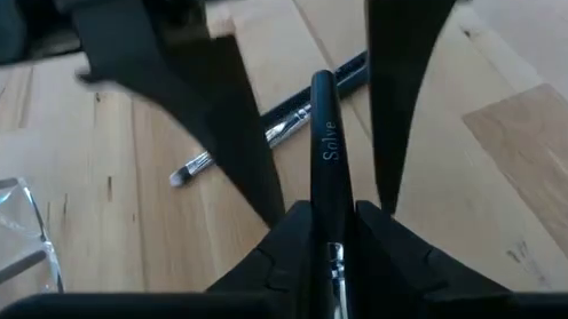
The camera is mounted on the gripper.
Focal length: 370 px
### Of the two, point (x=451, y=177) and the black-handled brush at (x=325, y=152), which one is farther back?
Point (x=451, y=177).

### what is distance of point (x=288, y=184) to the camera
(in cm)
18.1 cm.

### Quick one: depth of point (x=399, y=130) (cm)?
12.3 cm.

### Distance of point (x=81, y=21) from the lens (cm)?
10.6 cm.

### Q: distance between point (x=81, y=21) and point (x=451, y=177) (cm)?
14.9 cm.

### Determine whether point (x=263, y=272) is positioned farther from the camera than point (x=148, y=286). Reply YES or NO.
NO.

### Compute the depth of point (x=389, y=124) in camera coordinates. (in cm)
12.2 cm.

